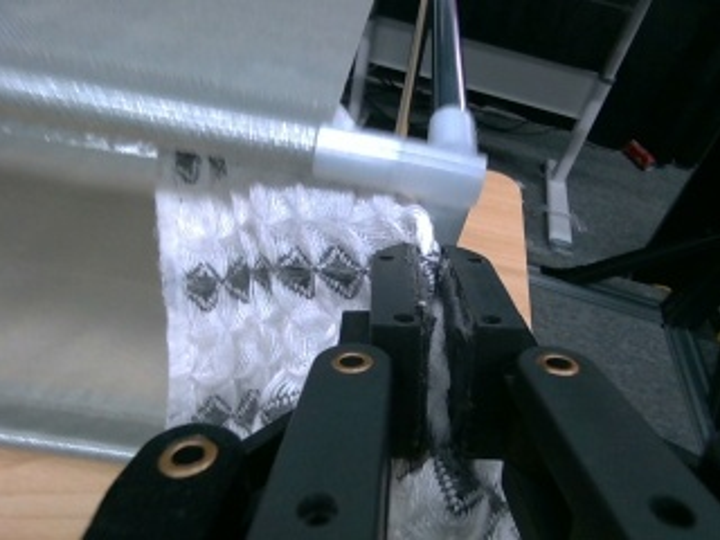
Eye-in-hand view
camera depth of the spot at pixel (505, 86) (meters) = 1.53
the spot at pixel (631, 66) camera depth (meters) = 1.69
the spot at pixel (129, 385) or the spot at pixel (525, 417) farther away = spot at pixel (129, 385)
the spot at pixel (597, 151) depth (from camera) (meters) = 1.87
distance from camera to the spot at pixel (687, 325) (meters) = 1.22
